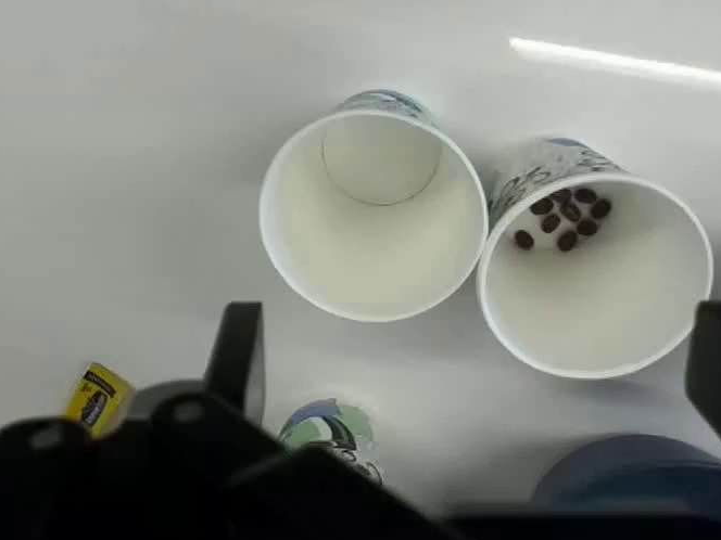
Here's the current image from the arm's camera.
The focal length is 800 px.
The range from the camera to point <482, 286> is 316 mm.
From the lens, point <336, 287> is about 343 mm away.
Of point <604, 335> and point <285, 133>, the camera is closer to point <604, 335>.
Point <617, 315> is at a depth of 356 mm.
The estimated depth of point <414, 45> from the camera is 386 mm.
A straight line from point <285, 133> to point <482, 286> would be 149 mm long.
As the crow flies, point <617, 315> to point <366, 8> is 185 mm.
